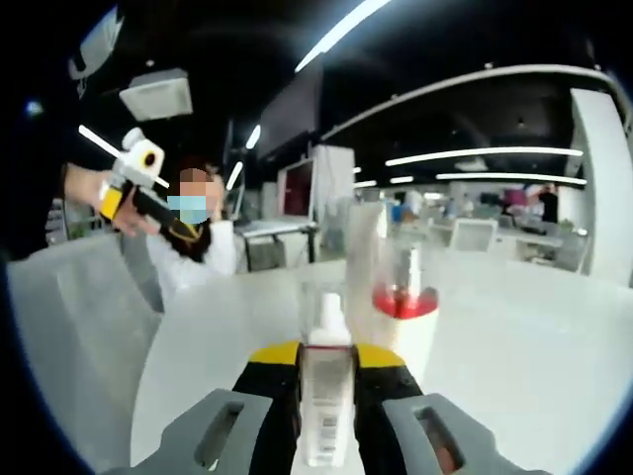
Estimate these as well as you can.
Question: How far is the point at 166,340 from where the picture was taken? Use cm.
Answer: approximately 23.3 cm

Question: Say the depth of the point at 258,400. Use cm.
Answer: approximately 5.1 cm

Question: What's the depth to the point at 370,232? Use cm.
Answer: approximately 16.1 cm

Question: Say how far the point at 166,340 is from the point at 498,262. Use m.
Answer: approximately 1.031 m

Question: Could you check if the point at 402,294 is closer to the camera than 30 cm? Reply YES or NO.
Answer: YES

